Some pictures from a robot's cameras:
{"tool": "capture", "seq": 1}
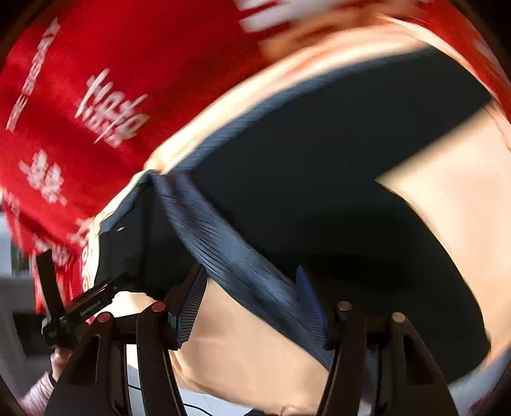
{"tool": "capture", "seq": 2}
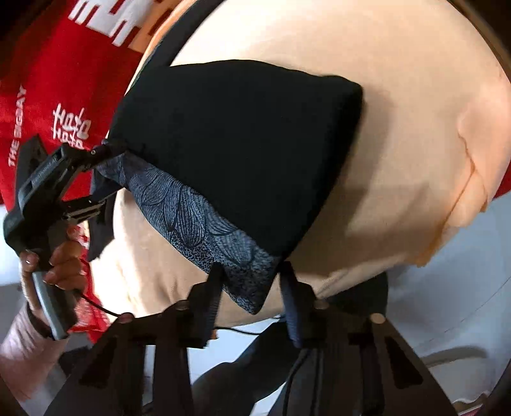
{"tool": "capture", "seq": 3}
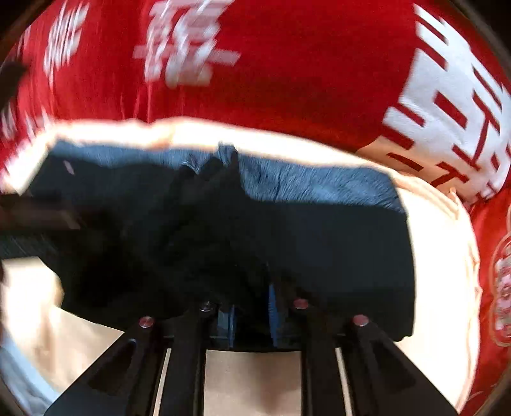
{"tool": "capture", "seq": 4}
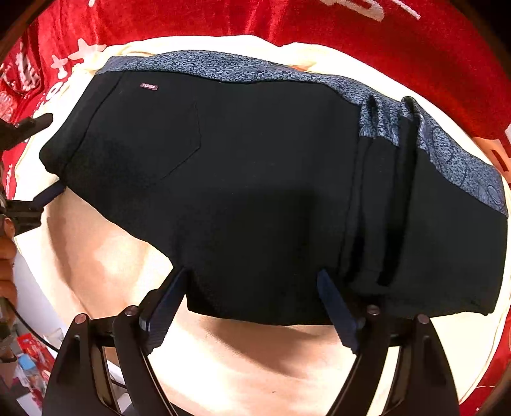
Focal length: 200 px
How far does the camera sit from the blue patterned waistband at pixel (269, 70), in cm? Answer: 14.9 cm
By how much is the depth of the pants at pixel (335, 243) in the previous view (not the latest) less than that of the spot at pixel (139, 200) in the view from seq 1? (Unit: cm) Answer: 13.7 cm
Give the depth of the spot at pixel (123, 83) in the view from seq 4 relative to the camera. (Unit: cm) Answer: 15.9 cm
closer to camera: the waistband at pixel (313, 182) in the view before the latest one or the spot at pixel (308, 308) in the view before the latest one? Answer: the spot at pixel (308, 308) in the view before the latest one
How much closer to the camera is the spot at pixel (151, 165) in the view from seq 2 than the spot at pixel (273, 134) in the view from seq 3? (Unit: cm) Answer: 9.0 cm
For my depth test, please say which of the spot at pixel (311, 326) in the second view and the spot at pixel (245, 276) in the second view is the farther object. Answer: the spot at pixel (245, 276) in the second view
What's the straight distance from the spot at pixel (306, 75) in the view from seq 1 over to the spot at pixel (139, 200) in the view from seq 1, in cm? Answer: 32.2 cm
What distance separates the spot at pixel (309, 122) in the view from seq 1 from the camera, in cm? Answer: 17.6 cm
